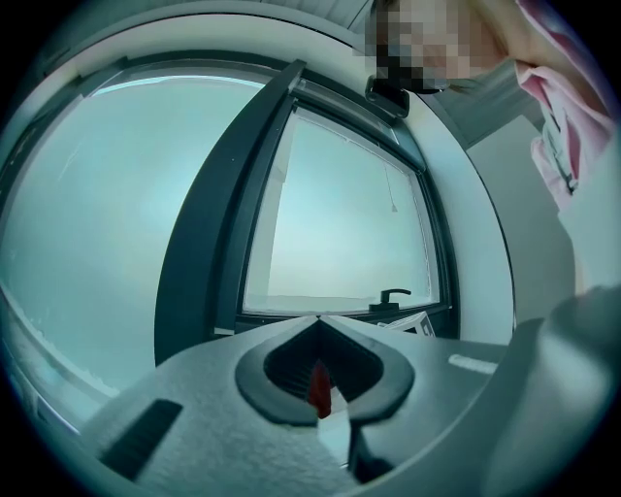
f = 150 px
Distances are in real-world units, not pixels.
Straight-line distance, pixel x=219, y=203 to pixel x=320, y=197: 301mm.
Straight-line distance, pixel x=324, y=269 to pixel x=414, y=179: 816mm.
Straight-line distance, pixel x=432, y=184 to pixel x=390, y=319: 793mm.
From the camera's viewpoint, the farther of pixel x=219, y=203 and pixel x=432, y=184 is pixel x=432, y=184.
